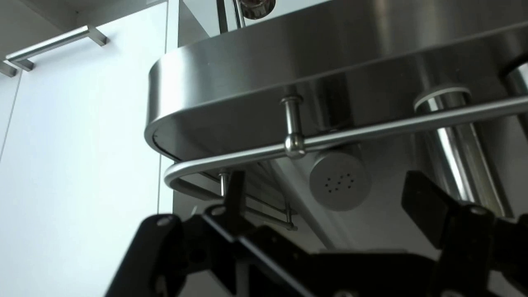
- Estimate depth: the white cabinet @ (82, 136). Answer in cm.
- 44.5 centimetres
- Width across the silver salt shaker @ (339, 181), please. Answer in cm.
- 3.5 centimetres
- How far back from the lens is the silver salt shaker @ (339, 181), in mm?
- 176 millimetres
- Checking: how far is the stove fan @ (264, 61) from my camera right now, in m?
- 0.178 metres
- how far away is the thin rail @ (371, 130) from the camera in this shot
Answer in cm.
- 16.3 centimetres
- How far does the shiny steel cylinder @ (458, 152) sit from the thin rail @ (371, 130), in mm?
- 60 millimetres
